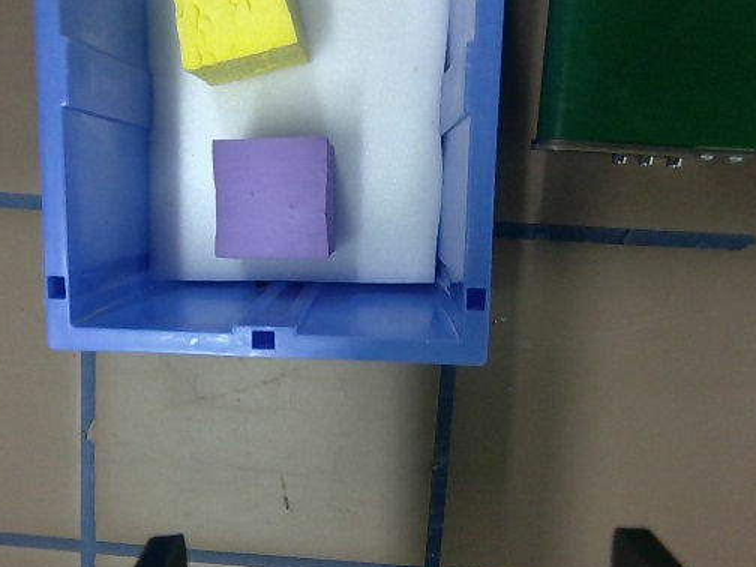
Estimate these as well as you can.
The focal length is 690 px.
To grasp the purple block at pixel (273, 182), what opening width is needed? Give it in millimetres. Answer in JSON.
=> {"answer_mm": 59}
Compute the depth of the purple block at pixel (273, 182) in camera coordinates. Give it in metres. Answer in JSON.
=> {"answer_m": 0.351}
